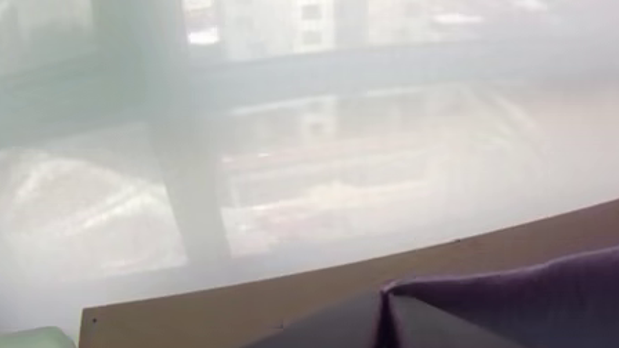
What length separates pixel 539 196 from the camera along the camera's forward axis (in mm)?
979

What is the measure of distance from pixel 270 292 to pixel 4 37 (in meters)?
0.557

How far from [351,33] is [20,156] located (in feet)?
1.942

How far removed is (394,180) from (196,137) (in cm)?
36.8

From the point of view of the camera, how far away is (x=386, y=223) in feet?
3.075

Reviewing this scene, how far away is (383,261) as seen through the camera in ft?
2.228

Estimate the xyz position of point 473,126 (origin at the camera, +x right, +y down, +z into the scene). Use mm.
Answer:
(300, -89, 839)

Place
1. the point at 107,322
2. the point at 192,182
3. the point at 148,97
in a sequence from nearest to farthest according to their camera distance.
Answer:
1. the point at 107,322
2. the point at 148,97
3. the point at 192,182

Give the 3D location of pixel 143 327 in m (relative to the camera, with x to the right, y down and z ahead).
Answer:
(-0.236, 0.209, 0.610)

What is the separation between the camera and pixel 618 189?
1.025 m

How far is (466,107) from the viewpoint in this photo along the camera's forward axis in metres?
0.815

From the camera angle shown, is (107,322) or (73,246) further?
(73,246)

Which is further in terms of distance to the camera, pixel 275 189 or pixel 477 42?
pixel 275 189

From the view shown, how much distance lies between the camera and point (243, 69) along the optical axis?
0.709 metres

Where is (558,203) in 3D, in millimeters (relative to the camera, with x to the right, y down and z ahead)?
(580, 70, 1006)

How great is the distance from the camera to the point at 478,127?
844 millimetres

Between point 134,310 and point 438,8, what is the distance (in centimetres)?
64.5

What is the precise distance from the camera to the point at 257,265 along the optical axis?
0.939m

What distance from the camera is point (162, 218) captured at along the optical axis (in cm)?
83.5

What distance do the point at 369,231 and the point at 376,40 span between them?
0.393 metres

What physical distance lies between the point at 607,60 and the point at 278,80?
64.8 cm

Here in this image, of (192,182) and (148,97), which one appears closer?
(148,97)

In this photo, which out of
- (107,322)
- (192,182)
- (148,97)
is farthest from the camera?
(192,182)
